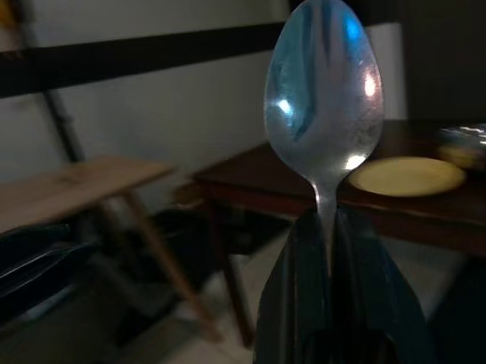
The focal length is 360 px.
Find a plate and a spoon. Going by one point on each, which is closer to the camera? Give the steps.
Plate: pixel (433, 178), depth ≈ 73.2 cm
Spoon: pixel (323, 87), depth ≈ 11.4 cm
Depths: 11.4 < 73.2
Closer: spoon
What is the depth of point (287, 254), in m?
0.09
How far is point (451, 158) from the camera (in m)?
0.77
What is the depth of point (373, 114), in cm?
11.6
